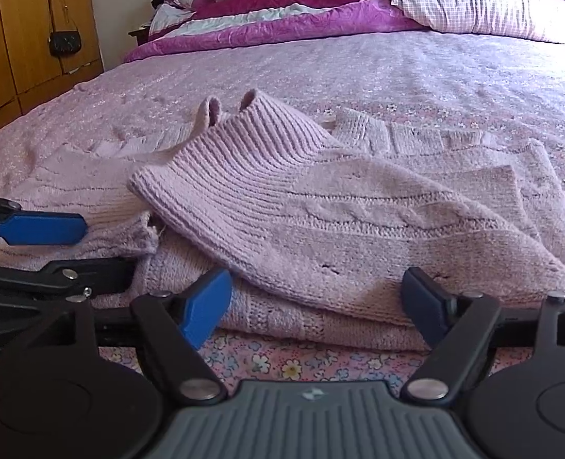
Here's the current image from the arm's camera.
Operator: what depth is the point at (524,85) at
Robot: about 47.7 cm
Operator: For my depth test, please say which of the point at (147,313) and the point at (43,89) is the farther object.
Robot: the point at (43,89)
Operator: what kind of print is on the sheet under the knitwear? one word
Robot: floral
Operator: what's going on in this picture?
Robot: a black gripper with blue parts is in front of a loosely folded pinkish knit garment on a bed, with a magenta blanket and a light pillow in the background.
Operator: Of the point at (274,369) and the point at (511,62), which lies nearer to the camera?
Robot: the point at (274,369)
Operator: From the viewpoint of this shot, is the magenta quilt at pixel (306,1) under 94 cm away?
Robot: no
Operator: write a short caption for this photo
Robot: a gripper faces a pale pink knit garment laid out on a bed.
